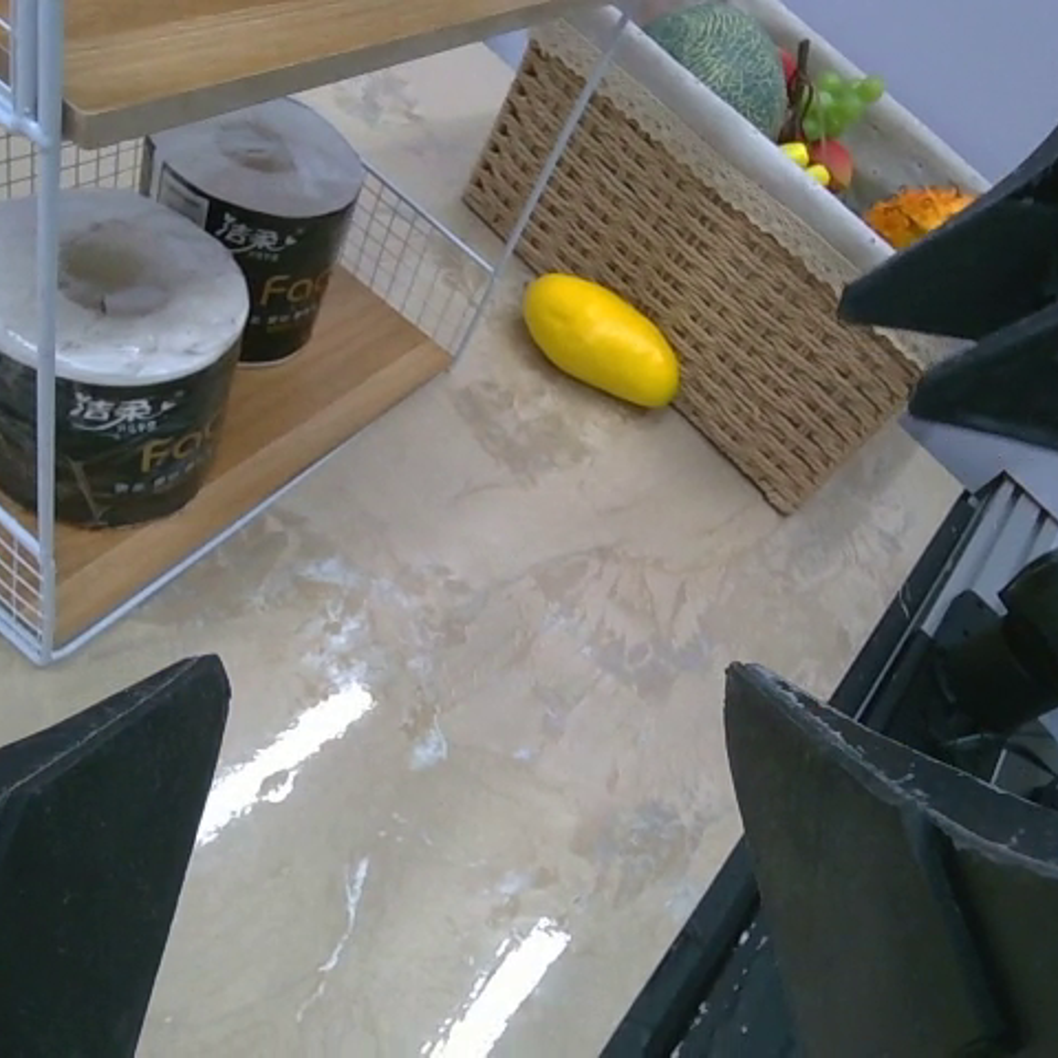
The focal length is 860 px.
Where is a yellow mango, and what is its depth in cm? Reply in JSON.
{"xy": [585, 329], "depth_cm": 55.9}
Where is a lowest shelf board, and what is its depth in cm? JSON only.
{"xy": [296, 408], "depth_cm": 45.9}
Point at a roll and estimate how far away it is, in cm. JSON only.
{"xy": [155, 303], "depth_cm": 31.9}
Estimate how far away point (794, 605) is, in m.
0.56
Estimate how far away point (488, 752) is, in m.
0.41
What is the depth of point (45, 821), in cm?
8.8
